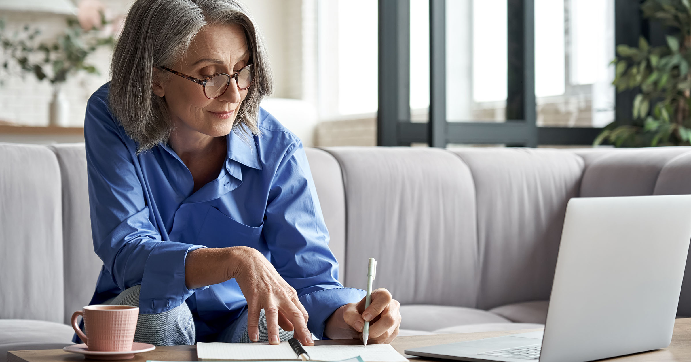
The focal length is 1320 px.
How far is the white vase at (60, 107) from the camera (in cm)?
893.2
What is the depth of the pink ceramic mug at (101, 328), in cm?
195.3
